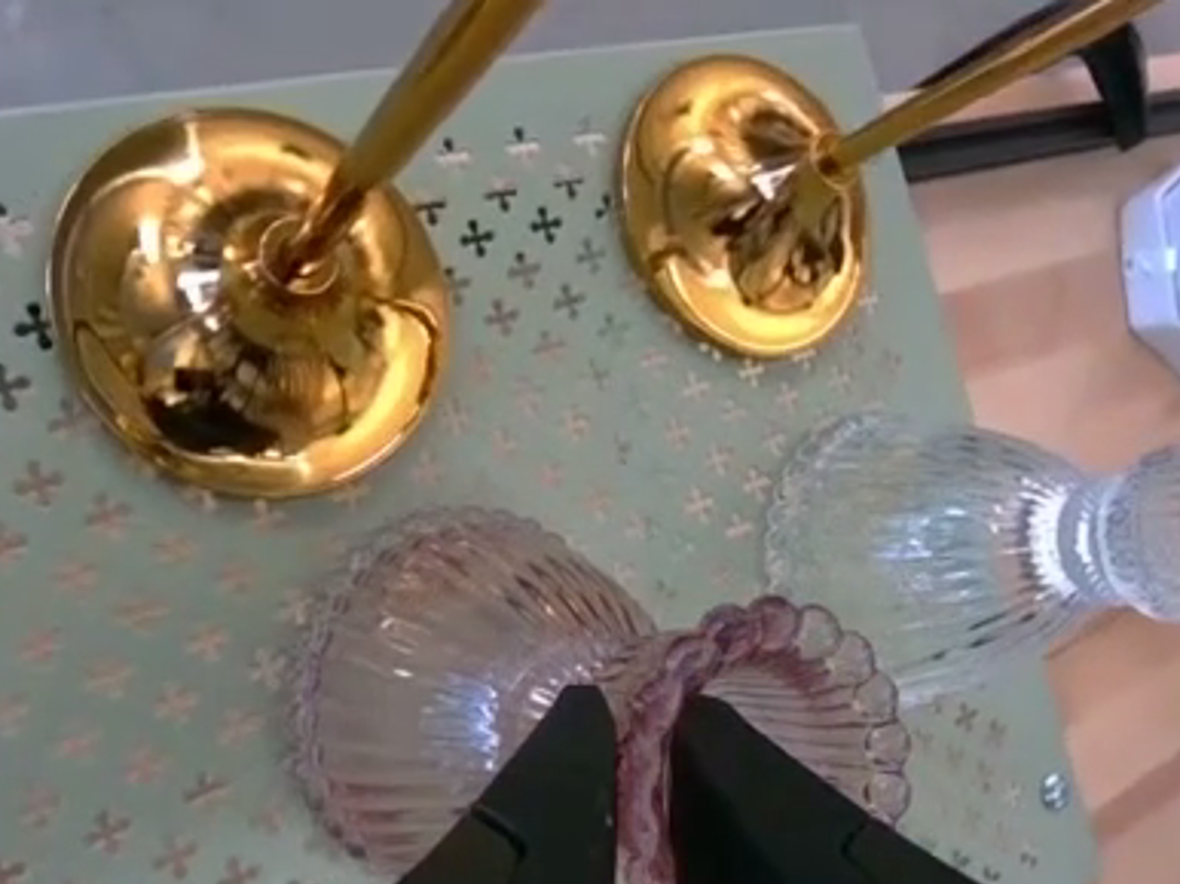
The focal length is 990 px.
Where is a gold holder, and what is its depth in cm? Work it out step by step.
Pixel: (252, 307)
Opposite edges: (87, 170), (436, 261)
Apparent size = √((436 - 87)² + (261 - 170)²) = 361 px
Real size ≈ 5.7 cm
Depth = focal length · real size / apparent size = 990 · 5.7 / 361 = 15.6 cm
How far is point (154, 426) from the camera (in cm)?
15.6
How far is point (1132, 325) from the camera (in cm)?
51.9
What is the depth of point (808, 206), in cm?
20.4
